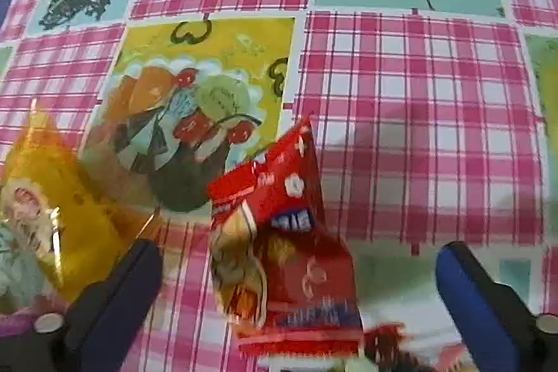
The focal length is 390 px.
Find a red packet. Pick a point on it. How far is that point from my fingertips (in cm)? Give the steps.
Where the fingertips would meet: pixel (298, 241), depth: about 12.9 cm
Red packet: pixel (283, 278), depth: about 11.8 cm
Ahead = object depth - fingertip depth = 11.8 - 12.9 = -1.1 cm
Right of the fingertips: about -0.5 cm
Down from the fingertips: about 0.9 cm
Distance = sqrt(ahead^2 + right^2 + down^2) = sqrt((-1.1)^2 + (-0.5)^2 + 0.9^2) = 1.5 cm
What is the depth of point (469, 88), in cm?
18.2
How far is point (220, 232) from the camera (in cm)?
12.5
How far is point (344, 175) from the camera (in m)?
0.176
